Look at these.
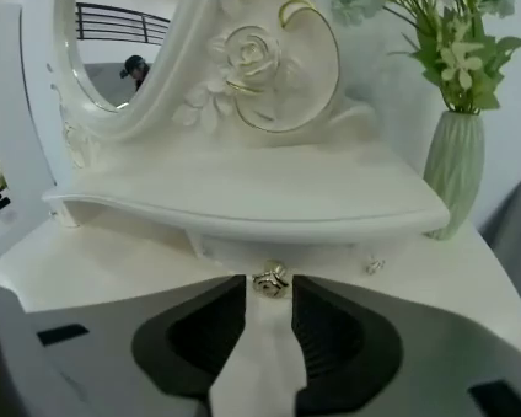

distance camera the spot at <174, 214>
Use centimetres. 11.6 centimetres
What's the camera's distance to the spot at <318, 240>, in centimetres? 8.3 centimetres
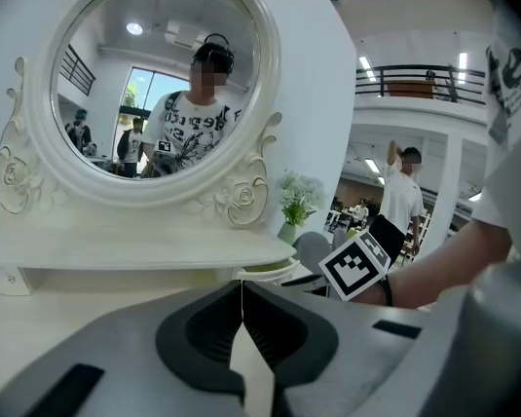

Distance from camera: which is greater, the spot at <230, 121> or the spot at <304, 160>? The spot at <304, 160>
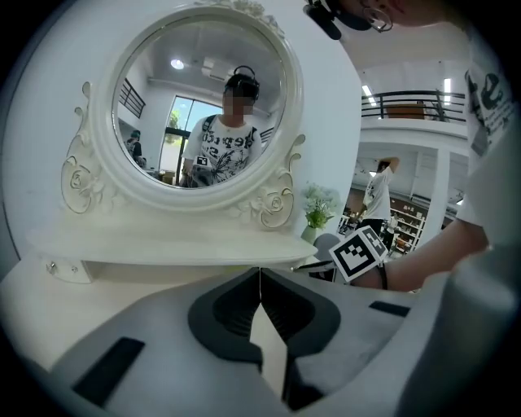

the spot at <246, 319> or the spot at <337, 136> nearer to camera The spot at <246, 319>
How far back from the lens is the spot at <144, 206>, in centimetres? 20.7 centimetres
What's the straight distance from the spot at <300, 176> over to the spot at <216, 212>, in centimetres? 30.6 centimetres
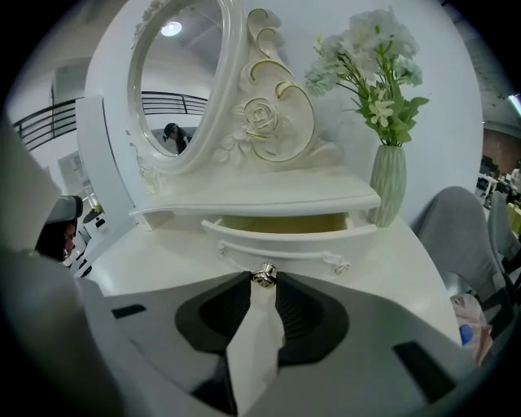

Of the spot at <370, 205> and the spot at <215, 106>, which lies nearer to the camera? The spot at <370, 205>
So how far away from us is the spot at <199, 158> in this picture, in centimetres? 25.9 centimetres
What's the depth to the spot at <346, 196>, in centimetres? 9.1 centimetres
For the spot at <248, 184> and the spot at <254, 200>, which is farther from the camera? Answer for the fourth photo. The spot at <248, 184>
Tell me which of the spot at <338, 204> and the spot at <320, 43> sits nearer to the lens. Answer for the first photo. The spot at <338, 204>
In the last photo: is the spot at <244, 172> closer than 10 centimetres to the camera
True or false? False
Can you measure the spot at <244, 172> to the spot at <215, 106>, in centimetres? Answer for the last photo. 14.3 centimetres
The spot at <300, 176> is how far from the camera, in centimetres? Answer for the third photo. 41.6 centimetres
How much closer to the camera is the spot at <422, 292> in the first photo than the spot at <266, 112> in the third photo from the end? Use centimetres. 19.1 centimetres
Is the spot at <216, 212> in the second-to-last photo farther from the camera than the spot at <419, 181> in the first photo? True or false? True
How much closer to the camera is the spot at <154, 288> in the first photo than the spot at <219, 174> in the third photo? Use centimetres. 10.1 centimetres
